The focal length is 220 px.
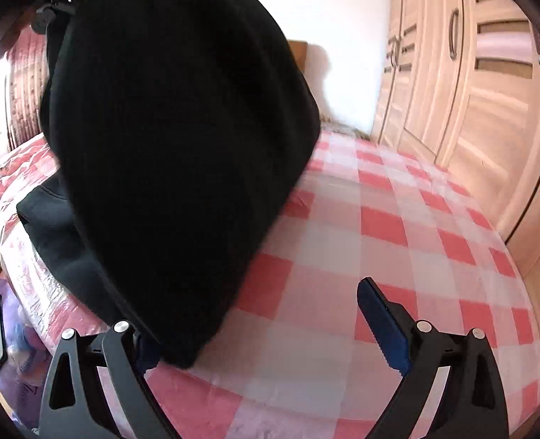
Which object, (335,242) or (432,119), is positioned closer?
(335,242)

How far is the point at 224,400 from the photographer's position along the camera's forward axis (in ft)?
0.28

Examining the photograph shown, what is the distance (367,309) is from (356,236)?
108 mm

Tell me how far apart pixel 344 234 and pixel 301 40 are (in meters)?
1.84

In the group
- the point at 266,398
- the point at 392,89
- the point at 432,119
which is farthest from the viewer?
the point at 392,89

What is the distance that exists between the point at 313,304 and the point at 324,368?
4.6cm

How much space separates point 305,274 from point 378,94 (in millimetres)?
1844

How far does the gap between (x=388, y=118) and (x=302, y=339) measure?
1.43m

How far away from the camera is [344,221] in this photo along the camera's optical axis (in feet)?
0.68

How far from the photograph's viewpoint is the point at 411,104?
2.478 feet

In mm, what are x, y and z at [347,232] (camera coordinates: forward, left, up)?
(195, -72, -12)

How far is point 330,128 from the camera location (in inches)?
57.74

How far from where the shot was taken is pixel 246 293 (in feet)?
0.46

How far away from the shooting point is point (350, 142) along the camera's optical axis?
1.417ft

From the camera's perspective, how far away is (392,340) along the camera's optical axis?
0.220 feet

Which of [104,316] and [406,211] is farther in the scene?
[406,211]

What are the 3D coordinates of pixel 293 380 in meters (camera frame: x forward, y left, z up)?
(0.095, -0.013, -0.088)

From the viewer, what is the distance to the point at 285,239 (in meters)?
0.18

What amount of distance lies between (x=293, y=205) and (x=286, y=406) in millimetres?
181

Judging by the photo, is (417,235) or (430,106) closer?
(417,235)

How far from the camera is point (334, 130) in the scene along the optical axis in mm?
1437

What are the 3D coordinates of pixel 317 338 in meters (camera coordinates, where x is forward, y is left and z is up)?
(0.117, -0.029, -0.072)

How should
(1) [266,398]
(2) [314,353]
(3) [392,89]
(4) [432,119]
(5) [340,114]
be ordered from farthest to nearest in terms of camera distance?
(5) [340,114] → (3) [392,89] → (4) [432,119] → (2) [314,353] → (1) [266,398]
